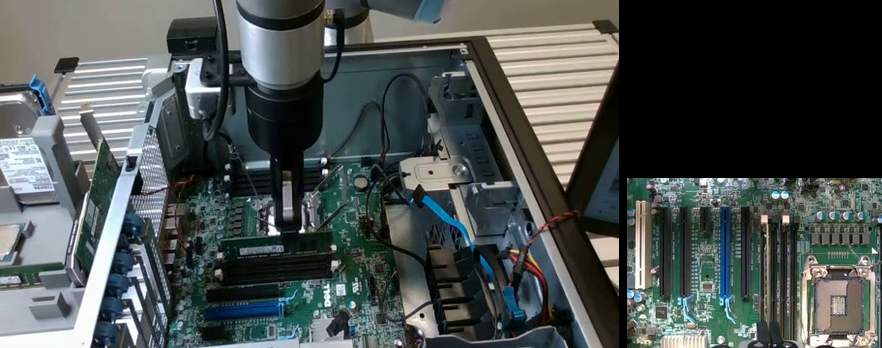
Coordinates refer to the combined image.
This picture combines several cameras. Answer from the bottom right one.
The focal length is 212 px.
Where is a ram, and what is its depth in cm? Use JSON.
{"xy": [766, 274], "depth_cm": 21.2}
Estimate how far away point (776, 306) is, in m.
0.216
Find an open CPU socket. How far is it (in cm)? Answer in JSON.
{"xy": [838, 303], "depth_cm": 21.7}
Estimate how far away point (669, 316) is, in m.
0.217
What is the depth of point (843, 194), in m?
0.219
